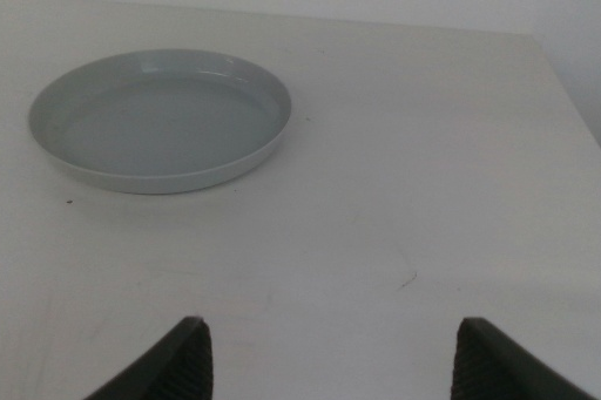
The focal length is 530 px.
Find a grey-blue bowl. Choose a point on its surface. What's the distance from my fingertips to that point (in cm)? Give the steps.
Where the fingertips would meet: at (338, 351), depth ≈ 11.9 cm
Grey-blue bowl: at (159, 117), depth ≈ 41.2 cm
Ahead = object depth - fingertip depth = 41.2 - 11.9 = 29.3 cm
Right of the fingertips ≈ -12.3 cm
Down from the fingertips ≈ -10.3 cm
Distance = sqrt(ahead^2 + right^2 + down^2) = sqrt(29.3^2 + (-12.3)^2 + (-10.3)^2) = 33.4 cm
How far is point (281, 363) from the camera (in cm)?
25.8
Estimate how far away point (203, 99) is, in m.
0.437
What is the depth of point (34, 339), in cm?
26.0
